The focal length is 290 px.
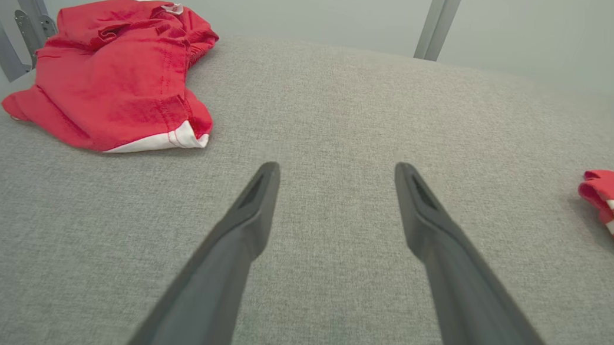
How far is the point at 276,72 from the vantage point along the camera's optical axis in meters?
0.31

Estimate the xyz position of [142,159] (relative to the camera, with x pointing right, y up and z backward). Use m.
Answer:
(-0.115, 0.009, -0.208)

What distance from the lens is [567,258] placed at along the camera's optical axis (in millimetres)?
188

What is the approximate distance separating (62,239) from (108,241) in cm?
2.5

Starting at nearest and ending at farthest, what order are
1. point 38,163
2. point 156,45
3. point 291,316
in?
point 291,316 → point 38,163 → point 156,45

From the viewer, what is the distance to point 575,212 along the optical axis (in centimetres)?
21.6

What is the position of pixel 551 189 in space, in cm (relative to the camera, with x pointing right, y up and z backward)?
(20.9, -1.5, -23.0)

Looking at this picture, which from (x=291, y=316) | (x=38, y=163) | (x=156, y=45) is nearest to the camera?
(x=291, y=316)

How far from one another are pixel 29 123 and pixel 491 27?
0.76 meters

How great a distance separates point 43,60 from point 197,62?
14.2 centimetres

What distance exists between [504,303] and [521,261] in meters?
0.16

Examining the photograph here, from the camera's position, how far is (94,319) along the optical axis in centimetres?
14.7

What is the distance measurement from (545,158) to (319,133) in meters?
0.22

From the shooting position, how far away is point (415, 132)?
26.1cm

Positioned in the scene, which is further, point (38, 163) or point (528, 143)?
point (528, 143)

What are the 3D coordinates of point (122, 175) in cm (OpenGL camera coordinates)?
(-12.3, -0.2, -19.8)

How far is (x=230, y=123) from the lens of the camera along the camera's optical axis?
0.24 metres

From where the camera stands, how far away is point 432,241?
0.255 ft

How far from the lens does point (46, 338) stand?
0.459 ft

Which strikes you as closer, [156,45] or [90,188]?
[90,188]

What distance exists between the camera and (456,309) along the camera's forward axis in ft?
0.21

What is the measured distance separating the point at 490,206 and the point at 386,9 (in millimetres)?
555

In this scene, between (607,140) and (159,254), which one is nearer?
(159,254)
